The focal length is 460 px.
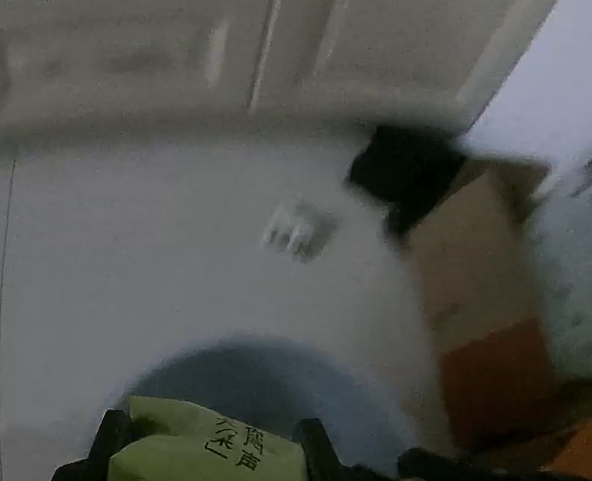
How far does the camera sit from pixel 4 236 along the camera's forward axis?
20.57 inches

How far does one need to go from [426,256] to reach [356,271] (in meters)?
0.100

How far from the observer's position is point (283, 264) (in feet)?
1.995

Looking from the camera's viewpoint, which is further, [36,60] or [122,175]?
[122,175]

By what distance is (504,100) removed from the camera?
0.665 meters

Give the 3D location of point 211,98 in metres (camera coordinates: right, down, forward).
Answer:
(-0.102, -0.183, 0.583)

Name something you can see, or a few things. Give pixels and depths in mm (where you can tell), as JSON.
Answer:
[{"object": "cardboard box", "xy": [470, 267], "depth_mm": 556}, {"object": "pale blue trash bin", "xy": [359, 394]}]

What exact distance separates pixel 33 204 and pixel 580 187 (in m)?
0.653

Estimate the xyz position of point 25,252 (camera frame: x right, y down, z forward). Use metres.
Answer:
(-0.332, 0.007, 0.521)

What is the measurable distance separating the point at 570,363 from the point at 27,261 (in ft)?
2.083

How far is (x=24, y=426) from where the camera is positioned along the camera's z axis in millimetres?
421

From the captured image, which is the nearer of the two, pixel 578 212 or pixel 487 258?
pixel 578 212

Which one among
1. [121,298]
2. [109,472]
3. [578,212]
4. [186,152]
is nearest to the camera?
[109,472]

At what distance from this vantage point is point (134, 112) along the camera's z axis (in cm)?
56.4

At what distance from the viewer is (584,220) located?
423 mm

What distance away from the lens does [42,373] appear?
1.496 feet

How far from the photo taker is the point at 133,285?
21.16 inches

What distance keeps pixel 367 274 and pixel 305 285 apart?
0.093 meters
